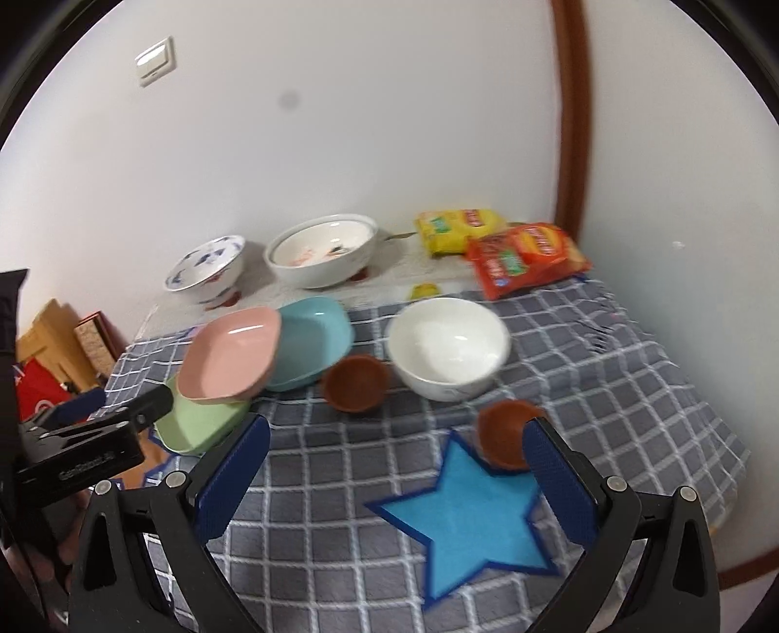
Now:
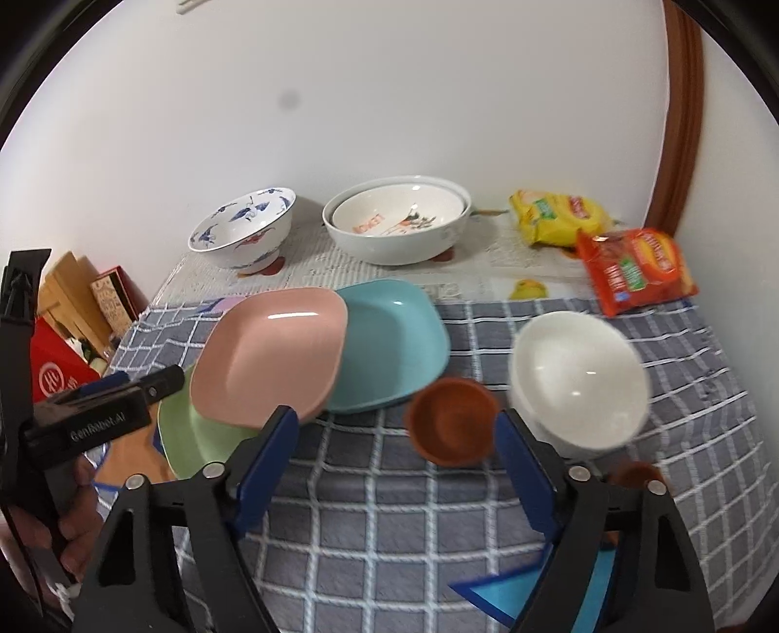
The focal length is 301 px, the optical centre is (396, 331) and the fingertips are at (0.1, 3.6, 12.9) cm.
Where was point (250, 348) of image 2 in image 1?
[217, 356]
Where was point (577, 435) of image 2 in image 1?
[452, 386]
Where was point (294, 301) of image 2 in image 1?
[246, 318]
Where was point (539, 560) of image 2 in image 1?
[435, 484]
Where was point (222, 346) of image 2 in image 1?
[197, 358]
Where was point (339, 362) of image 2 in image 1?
[273, 351]
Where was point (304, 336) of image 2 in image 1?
[253, 342]
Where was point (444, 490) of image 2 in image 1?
[353, 432]
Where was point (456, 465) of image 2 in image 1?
[361, 414]
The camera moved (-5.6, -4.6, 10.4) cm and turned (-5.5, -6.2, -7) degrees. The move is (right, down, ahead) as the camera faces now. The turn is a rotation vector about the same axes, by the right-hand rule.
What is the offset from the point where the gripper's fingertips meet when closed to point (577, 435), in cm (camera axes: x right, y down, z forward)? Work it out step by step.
In image 1: (452, 386)
Lens distortion: too large to triangulate
Estimated depth ≈ 19.6 cm
Right of the camera ≈ 14.3 cm
Down from the camera ≈ 8.2 cm
Offset = (right, down, depth) - fingertips = (14.3, 8.2, 19.6) - (0.1, 3.6, 12.9) = (14.2, 4.6, 6.7) cm
Is that point where the fingertips would close? no
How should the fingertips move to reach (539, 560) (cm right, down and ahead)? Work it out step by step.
In image 1: (435, 484)
Lens distortion: too large to triangulate
Estimated depth ≈ 15.0 cm
Right of the camera ≈ 10.3 cm
Down from the camera ≈ 16.4 cm
Offset = (right, down, depth) - fingertips = (10.3, 16.4, 15.0) - (0.1, 3.6, 12.9) = (10.2, 12.8, 2.1) cm
Is that point where the fingertips would close? no
